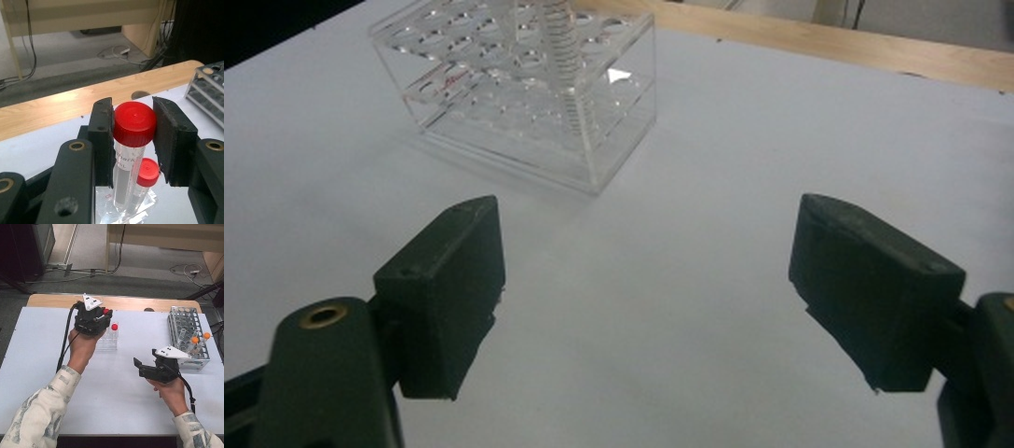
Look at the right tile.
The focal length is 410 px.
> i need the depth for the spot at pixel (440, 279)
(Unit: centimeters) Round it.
7
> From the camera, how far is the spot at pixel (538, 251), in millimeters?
219
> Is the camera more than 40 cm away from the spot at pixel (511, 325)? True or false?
false
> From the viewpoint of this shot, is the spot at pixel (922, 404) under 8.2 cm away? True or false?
false
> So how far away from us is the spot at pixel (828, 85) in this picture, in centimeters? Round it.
29
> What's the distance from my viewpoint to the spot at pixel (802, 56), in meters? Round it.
0.32
